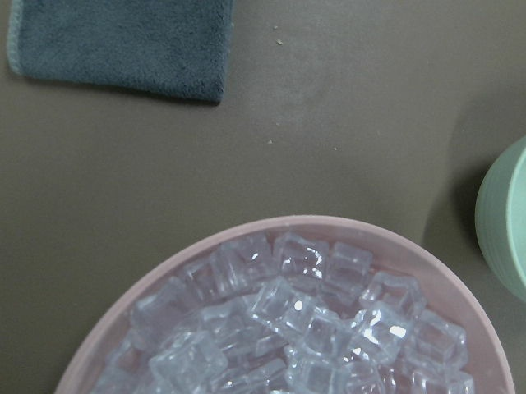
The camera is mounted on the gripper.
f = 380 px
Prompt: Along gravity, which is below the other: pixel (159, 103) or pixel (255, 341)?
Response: pixel (159, 103)

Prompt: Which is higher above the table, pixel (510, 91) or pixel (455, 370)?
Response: pixel (455, 370)

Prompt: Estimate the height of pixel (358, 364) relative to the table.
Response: about 6.8 cm

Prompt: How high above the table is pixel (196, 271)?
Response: about 7.0 cm

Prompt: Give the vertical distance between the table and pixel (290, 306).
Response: about 6.8 cm

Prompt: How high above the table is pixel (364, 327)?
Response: about 7.0 cm

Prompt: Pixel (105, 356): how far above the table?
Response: about 7.2 cm

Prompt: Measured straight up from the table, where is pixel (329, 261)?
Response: about 6.7 cm

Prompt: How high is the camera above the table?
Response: about 24.7 cm

